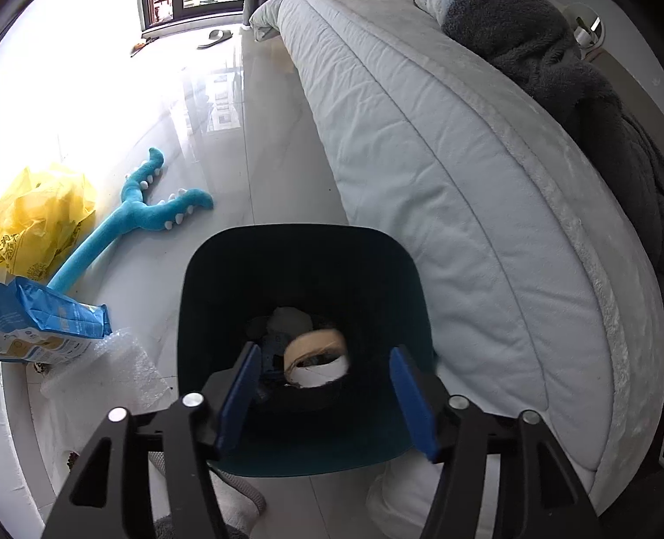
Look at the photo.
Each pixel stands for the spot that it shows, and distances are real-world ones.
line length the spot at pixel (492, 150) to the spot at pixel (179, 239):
56.5 cm
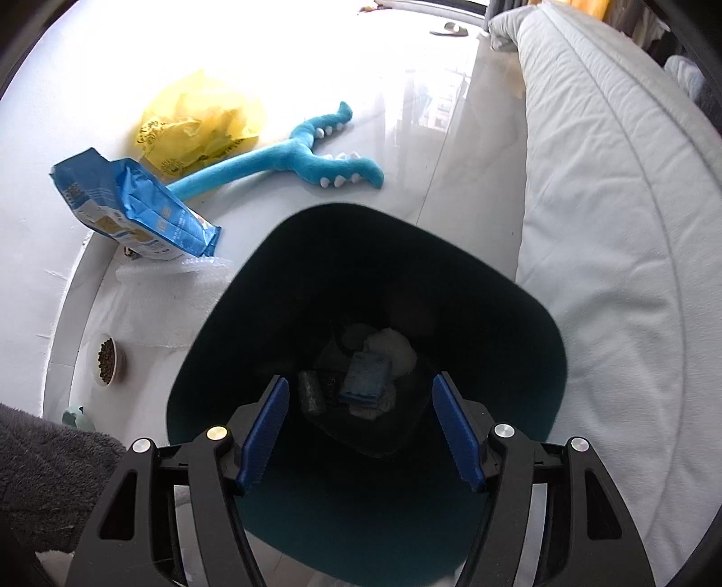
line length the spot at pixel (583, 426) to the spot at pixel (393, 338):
29.8 cm
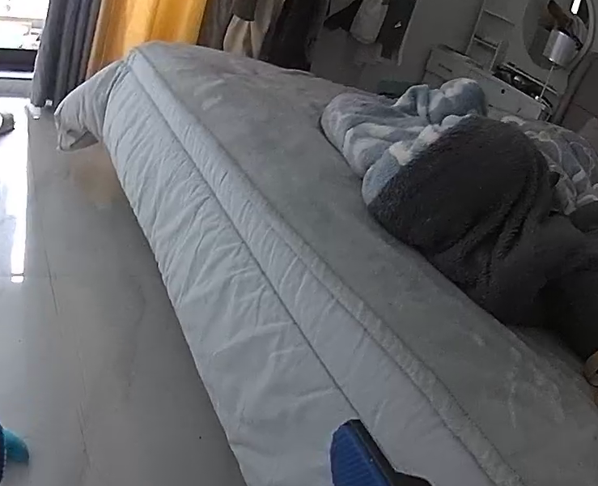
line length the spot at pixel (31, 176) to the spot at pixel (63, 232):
28.8 cm
